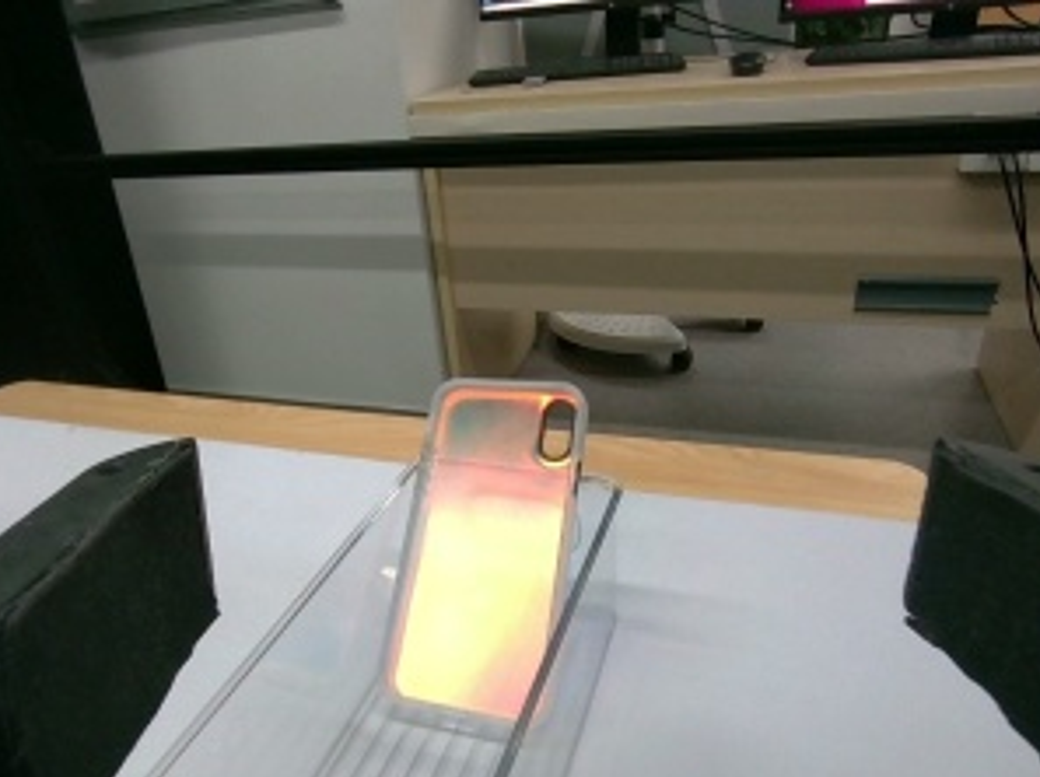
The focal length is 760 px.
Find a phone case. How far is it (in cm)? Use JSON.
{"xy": [481, 575], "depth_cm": 32.5}
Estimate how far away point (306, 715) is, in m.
0.285
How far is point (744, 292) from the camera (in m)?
1.419
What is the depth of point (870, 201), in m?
1.264
